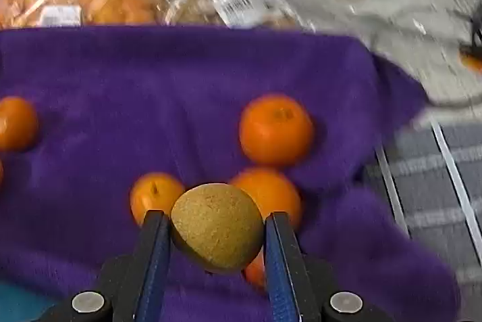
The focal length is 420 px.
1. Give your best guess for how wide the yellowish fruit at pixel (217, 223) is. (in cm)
3
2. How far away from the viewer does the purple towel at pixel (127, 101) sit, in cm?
31
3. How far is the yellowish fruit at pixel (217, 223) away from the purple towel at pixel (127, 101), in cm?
21
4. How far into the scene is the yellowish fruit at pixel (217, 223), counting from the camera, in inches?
4
